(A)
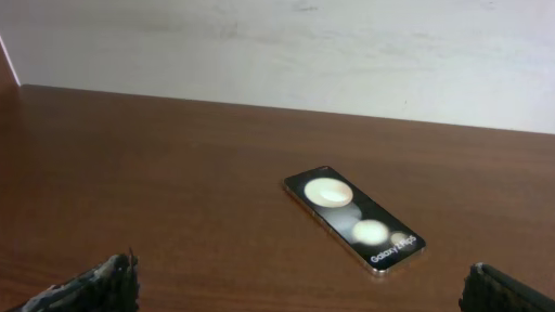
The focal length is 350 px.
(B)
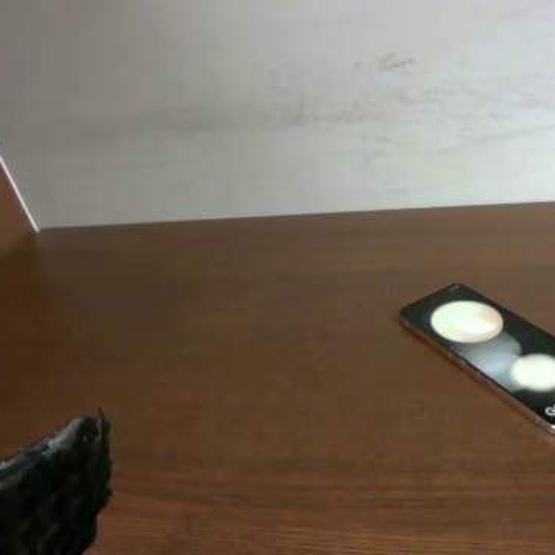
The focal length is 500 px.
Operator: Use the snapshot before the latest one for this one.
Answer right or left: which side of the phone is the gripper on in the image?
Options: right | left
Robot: left
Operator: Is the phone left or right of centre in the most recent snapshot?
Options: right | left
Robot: right
